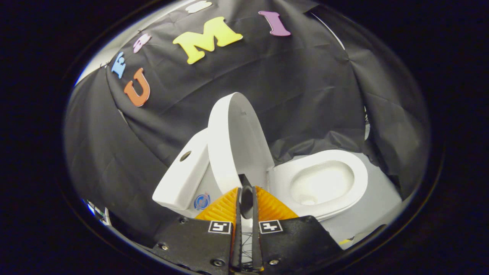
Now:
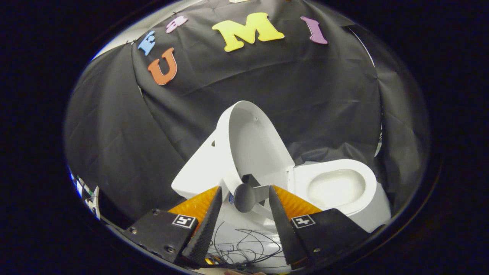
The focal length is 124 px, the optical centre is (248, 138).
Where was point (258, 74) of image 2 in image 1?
[224, 80]
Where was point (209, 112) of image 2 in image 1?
[188, 126]
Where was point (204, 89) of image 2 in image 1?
[178, 105]
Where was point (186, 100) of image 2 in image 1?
[165, 117]
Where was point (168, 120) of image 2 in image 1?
[153, 139]
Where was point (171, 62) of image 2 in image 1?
[143, 82]
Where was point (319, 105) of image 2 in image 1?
[294, 99]
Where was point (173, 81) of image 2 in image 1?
[148, 101]
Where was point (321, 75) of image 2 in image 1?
[289, 68]
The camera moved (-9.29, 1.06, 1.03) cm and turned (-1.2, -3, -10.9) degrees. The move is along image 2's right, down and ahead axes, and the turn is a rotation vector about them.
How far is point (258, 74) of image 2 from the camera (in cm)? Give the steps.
In image 1: (224, 80)
Lens distortion: too large to triangulate
Estimated depth ≈ 66.9 cm
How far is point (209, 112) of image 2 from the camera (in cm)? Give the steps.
In image 1: (188, 126)
Lens distortion: too large to triangulate
Estimated depth ≈ 85.1 cm
